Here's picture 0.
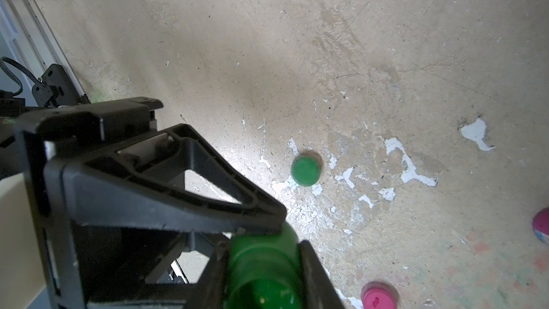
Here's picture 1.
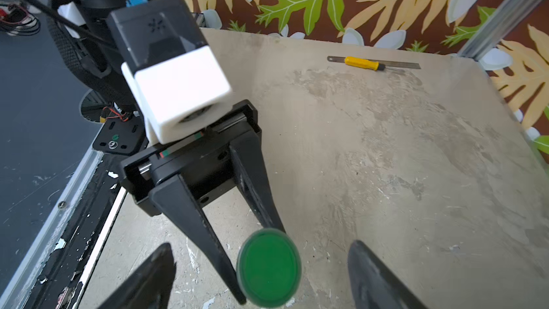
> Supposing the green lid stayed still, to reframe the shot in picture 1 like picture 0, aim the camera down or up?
Down.
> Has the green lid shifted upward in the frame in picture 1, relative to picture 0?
No.
